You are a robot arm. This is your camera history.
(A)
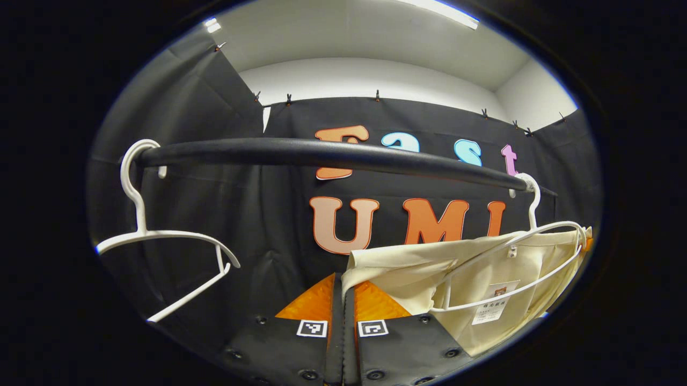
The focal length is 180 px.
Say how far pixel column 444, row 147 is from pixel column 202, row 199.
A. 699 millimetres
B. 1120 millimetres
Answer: B
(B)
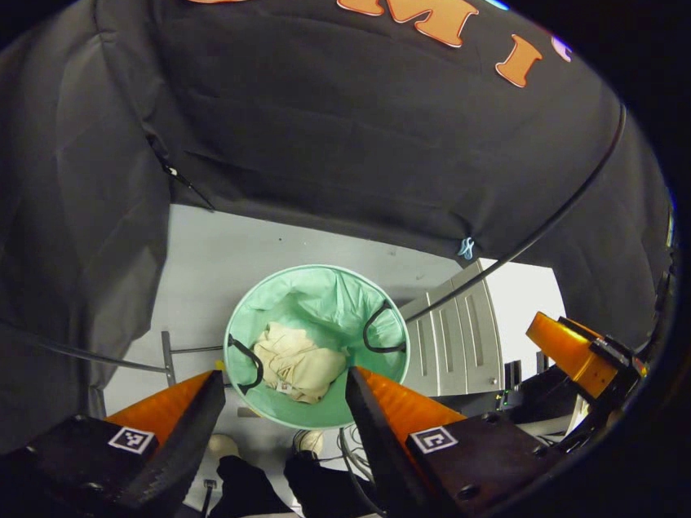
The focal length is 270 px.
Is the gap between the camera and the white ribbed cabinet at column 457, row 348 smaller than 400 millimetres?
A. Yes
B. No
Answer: B
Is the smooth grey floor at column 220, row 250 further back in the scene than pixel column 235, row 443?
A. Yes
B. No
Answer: A
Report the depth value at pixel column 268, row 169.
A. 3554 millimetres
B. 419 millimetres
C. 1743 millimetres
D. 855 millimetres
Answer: D
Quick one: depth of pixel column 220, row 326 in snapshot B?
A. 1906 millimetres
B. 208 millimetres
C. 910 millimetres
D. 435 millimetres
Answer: C
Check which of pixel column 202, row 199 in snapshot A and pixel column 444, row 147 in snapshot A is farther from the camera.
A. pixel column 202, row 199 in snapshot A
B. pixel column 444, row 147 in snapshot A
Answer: B
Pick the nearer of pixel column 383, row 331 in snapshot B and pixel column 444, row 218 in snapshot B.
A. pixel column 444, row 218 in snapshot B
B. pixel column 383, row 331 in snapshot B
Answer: B
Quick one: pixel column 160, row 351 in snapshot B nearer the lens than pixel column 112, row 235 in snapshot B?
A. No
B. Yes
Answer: A
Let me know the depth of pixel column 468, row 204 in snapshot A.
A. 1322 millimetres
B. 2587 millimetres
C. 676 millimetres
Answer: C
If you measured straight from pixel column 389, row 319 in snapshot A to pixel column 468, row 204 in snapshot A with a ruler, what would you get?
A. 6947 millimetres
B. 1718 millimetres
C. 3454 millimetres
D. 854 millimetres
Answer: D
